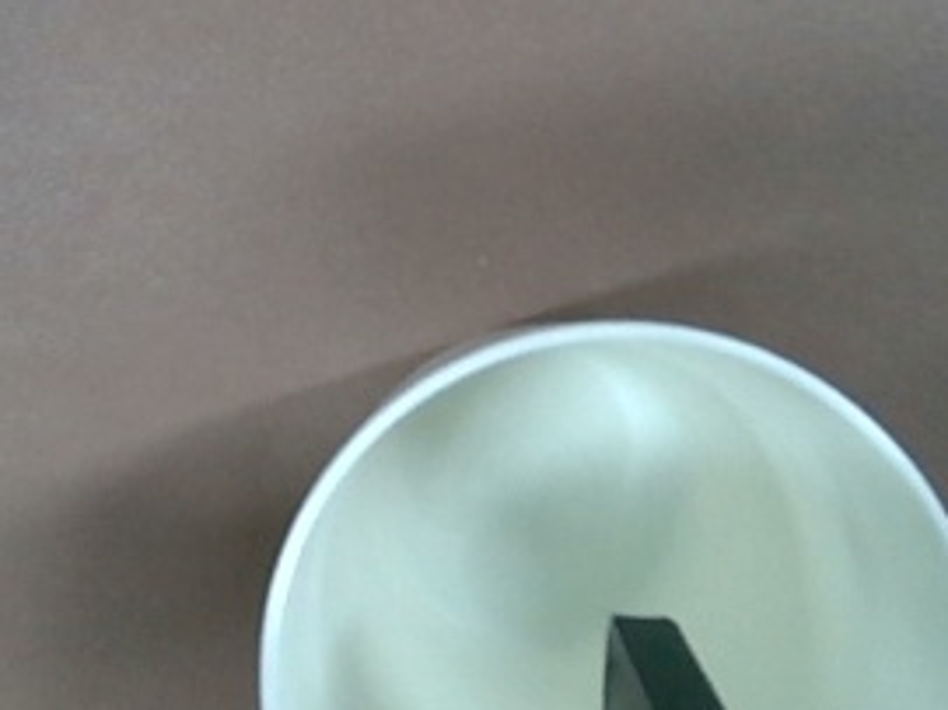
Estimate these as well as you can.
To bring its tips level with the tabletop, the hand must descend 65mm.
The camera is 228mm above the tabletop.
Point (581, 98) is 0mm above the tabletop.
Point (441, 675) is 15mm above the tabletop.
